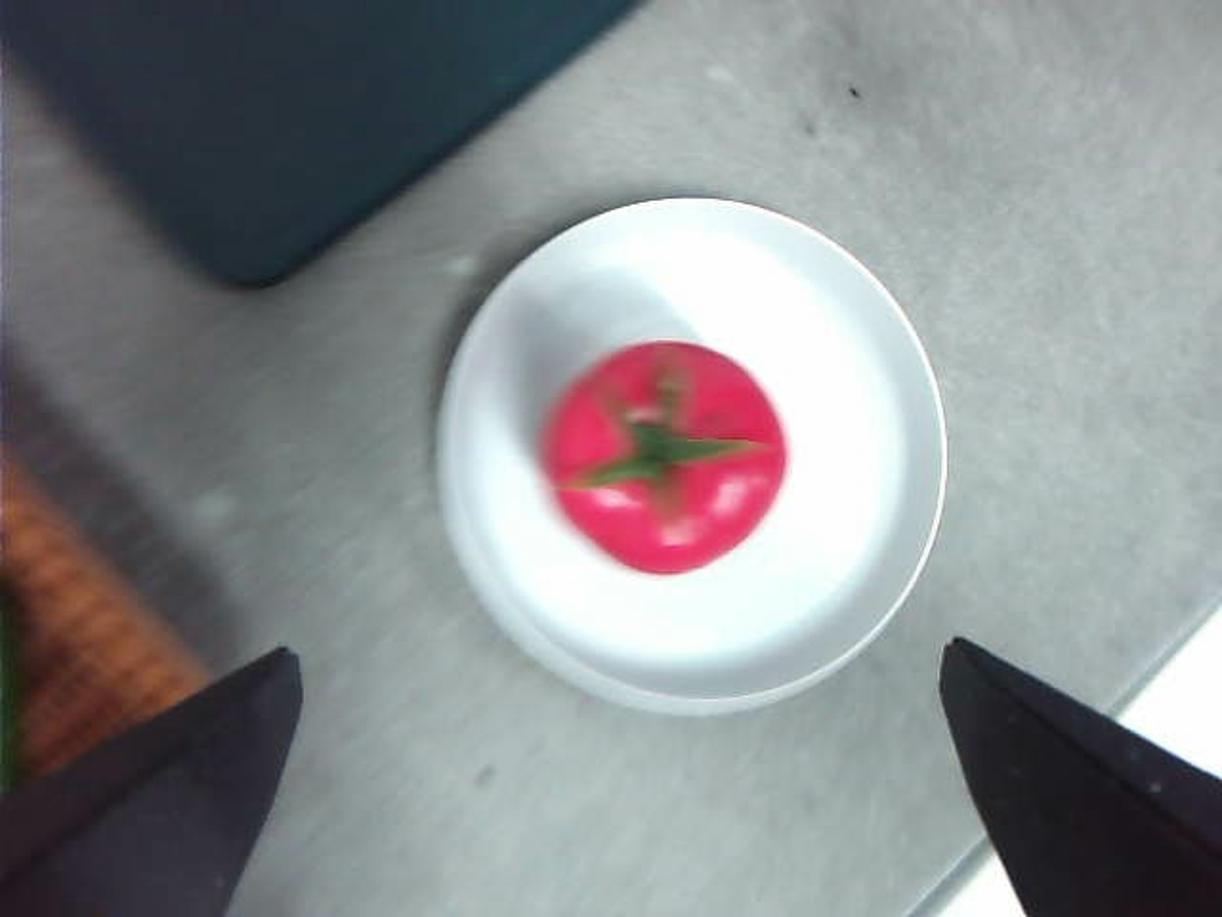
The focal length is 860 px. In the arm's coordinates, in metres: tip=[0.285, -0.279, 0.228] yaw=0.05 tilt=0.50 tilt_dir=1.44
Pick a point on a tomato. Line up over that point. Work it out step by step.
Tomato: pixel (663, 444)
Where the gripper would land: (576, 613)
Error right in the image: about 0.027 m
Error up in the image: about 0.056 m
Image right, in the arm's axes = (cos(yaw), sin(yaw)) = (cos(0.05), sin(0.05)) = (0.999, 0.050)
Image up, in the arm's axes = (-sin(yaw), cos(yaw)) = (-0.050, 0.999)
Move = error right * image right + error up * image up = 0.027 * (0.999, 0.050) + 0.056 * (-0.050, 0.999) = (0.024, 0.057) m
Target = tip + move = (0.285, -0.279) + (0.024, 0.057) = (0.309, -0.222) m
Length of the move = sqrt(0.024^2 + 0.057^2) = 0.062 m
Lined up already (within 0.02 m)? 0.062 >= 0.02, so no
